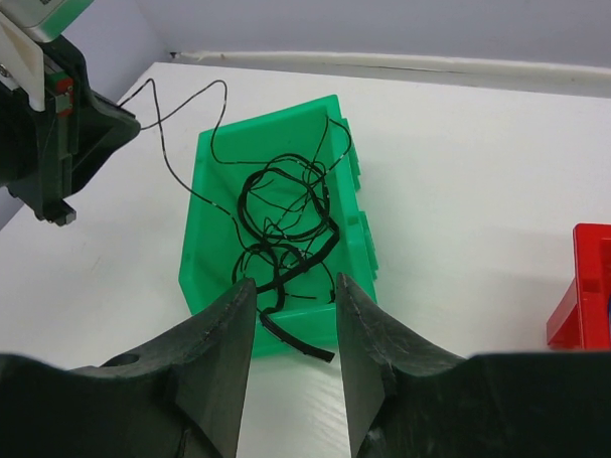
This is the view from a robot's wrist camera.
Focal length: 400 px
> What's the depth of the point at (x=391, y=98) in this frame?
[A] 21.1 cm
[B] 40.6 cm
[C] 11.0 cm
B
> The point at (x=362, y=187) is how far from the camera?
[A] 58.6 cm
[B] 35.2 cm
B
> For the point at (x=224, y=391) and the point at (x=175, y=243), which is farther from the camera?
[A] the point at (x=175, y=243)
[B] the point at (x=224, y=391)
A
